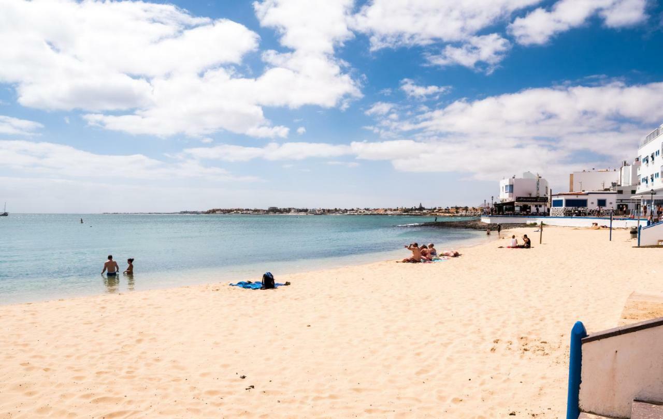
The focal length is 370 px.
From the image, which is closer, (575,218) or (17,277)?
(17,277)

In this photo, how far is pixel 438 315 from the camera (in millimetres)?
8844

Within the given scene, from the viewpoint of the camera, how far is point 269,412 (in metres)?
4.68

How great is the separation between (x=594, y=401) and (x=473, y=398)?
170cm

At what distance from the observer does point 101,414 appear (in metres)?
4.66

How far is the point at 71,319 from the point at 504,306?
424 inches

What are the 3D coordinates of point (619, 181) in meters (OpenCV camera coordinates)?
(50.23, -4.83, 64.06)

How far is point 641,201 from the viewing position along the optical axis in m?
45.2

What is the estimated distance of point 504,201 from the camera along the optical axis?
243 feet

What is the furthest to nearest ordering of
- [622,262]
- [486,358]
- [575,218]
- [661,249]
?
[575,218], [661,249], [622,262], [486,358]

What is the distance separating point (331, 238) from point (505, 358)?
42039 millimetres

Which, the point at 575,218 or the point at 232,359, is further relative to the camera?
the point at 575,218

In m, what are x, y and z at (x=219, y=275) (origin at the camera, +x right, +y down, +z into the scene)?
(-5.82, 3.43, 19.08)

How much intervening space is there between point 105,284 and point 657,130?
48206mm

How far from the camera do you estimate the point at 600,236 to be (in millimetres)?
31891

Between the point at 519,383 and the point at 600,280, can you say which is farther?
the point at 600,280

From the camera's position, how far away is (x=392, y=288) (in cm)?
1227

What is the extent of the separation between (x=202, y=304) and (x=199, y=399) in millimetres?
5930

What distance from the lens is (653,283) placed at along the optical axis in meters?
10.4

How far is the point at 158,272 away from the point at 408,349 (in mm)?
17802

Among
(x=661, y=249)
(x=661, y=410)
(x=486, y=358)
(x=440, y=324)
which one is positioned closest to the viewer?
(x=661, y=410)

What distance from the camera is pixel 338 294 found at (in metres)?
11.6

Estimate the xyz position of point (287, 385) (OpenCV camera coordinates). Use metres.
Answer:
(-0.66, 2.60, 5.44)
